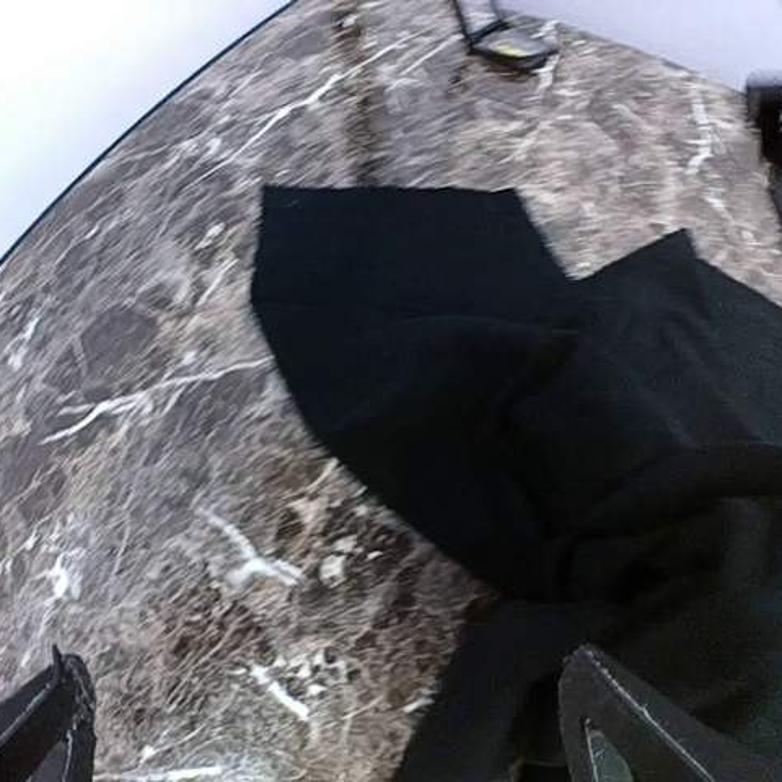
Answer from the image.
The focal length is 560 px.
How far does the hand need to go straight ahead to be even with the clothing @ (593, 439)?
Something like 14.9 centimeters.
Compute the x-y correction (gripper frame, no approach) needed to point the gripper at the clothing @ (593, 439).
Shift 12.6 centimeters to the right and 3.0 centimeters down.
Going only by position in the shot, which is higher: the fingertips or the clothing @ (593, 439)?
In the shot, the clothing @ (593, 439) appears higher than the fingertips.
